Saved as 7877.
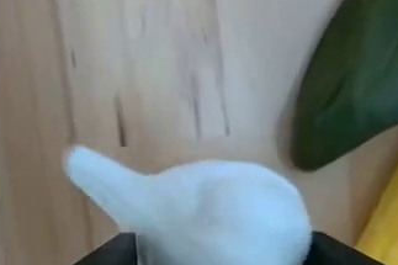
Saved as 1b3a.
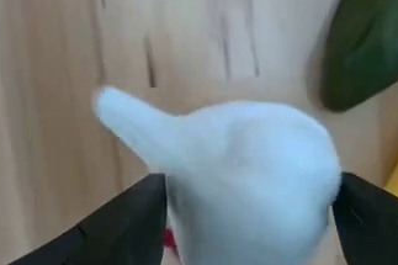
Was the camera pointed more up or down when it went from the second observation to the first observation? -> up
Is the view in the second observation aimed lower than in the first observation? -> yes
